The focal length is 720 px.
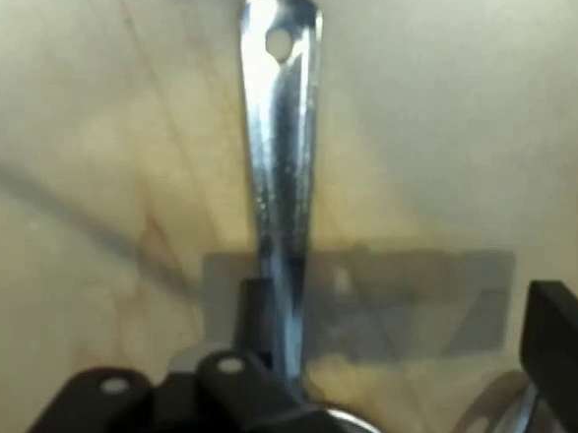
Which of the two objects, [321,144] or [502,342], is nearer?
[321,144]

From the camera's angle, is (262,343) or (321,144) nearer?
(262,343)

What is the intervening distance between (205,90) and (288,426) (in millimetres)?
86

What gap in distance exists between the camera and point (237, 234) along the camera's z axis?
0.17m

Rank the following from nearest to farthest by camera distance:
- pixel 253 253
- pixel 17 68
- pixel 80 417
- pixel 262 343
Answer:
pixel 80 417
pixel 262 343
pixel 17 68
pixel 253 253

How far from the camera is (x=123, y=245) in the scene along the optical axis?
0.17 m

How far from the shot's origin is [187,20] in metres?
0.15

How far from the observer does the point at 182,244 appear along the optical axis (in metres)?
0.17

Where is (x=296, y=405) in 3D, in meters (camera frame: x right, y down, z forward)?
(0.001, 0.028, 0.105)

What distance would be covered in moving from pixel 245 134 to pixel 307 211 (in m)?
0.02

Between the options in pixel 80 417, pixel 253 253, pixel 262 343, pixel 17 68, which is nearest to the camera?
pixel 80 417

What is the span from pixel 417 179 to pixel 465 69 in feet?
0.09

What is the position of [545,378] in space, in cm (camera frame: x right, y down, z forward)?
(5.5, 3.5, 15.6)

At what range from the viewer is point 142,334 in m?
0.18

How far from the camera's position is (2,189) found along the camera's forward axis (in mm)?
164

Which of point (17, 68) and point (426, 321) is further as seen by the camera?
point (426, 321)

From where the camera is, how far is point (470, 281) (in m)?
0.18

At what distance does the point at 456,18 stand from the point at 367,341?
0.266ft

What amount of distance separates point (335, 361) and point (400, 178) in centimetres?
5.1

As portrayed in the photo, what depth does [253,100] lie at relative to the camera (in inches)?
6.31

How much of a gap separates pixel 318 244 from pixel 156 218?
1.55 inches

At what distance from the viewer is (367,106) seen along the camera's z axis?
0.16 metres

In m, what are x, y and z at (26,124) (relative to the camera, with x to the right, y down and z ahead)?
(-0.058, -0.020, 0.159)
